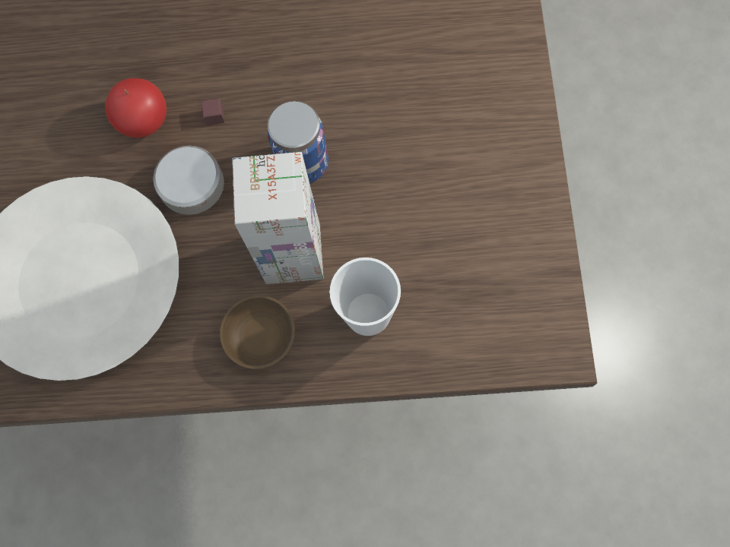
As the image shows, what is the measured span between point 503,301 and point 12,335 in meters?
0.604

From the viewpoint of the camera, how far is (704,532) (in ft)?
5.804

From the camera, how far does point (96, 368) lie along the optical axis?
0.992m

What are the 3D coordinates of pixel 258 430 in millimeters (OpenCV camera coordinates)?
(-239, 354, 1869)

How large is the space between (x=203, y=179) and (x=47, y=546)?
1157 mm

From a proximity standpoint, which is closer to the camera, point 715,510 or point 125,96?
point 125,96

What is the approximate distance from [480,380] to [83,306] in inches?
19.66

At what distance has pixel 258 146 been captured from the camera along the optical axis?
1.094 m

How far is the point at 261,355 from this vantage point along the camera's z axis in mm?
1006

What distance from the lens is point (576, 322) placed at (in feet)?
3.306

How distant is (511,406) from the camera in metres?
1.864

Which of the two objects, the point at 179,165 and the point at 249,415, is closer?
the point at 179,165

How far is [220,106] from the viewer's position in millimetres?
1093

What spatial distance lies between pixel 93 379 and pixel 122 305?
0.097m

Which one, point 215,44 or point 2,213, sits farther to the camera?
point 215,44

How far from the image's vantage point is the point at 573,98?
208.8cm

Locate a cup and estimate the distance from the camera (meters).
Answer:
(365,295), 1.024 meters

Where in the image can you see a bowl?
[257, 332]

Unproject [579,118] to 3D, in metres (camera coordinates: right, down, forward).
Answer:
(0.537, -0.389, 2.071)
